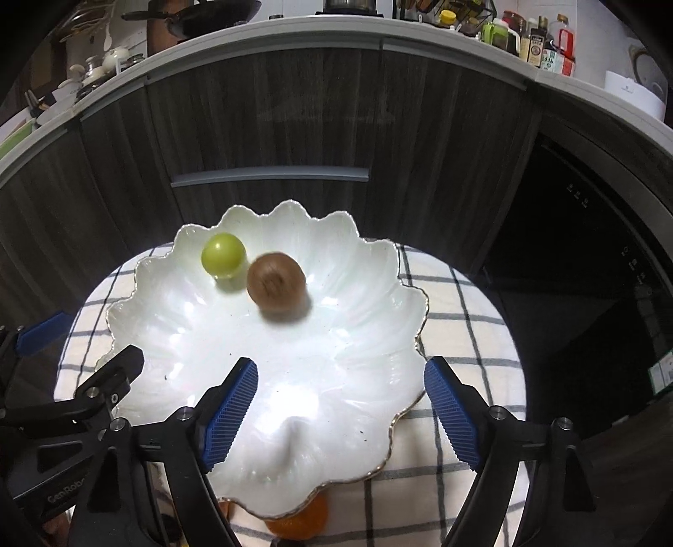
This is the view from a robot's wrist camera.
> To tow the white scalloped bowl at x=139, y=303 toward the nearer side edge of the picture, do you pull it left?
yes
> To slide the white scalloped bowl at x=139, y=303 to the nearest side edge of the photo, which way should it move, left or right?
left
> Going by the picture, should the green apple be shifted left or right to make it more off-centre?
left
